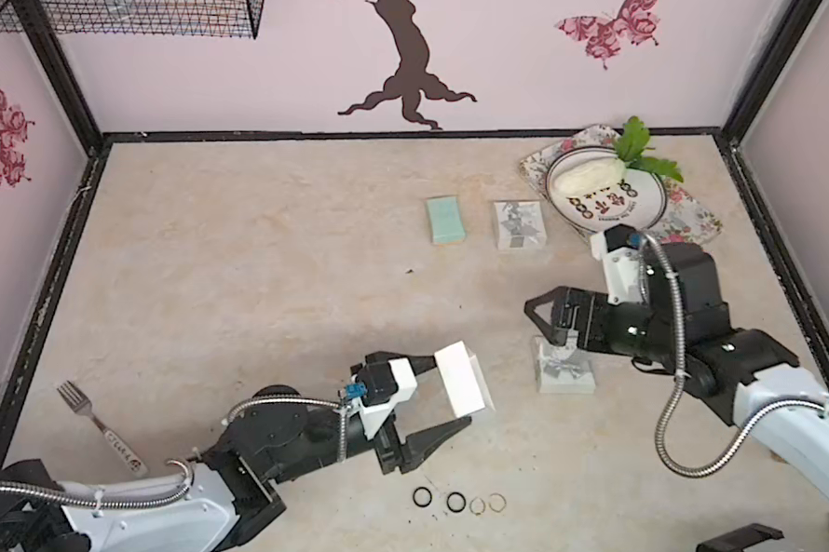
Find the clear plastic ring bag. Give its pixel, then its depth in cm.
(520, 225), 105.6 cm
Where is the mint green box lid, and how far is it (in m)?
(445, 223), 1.074 m
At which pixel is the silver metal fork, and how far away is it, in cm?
(77, 399), 91.2 cm
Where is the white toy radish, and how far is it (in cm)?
(631, 148), 116.1 cm
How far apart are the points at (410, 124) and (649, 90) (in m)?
0.435
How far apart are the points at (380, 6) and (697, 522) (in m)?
0.845
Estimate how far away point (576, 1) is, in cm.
108.4
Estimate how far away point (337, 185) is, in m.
1.166
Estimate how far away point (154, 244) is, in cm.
108.0
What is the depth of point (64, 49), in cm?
111.2
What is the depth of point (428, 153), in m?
1.219
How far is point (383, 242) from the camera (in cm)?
108.9
